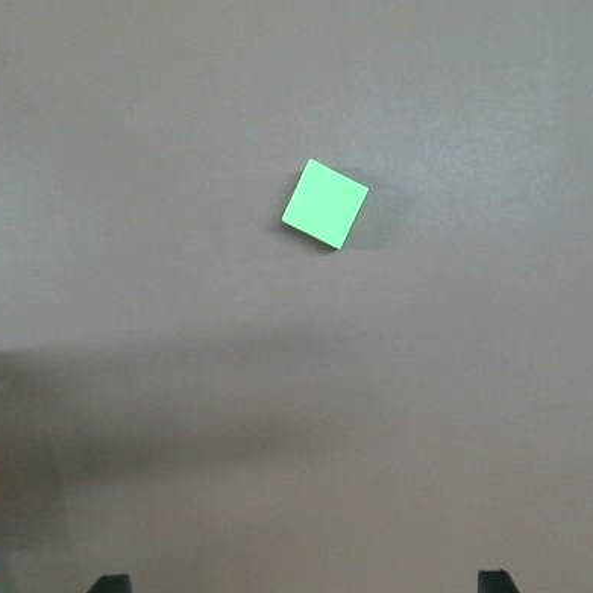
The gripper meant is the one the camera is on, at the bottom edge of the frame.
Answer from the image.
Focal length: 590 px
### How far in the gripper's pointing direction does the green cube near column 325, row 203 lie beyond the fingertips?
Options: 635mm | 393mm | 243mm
393mm

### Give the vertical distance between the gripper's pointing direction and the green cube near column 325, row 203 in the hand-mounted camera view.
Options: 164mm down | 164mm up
164mm up

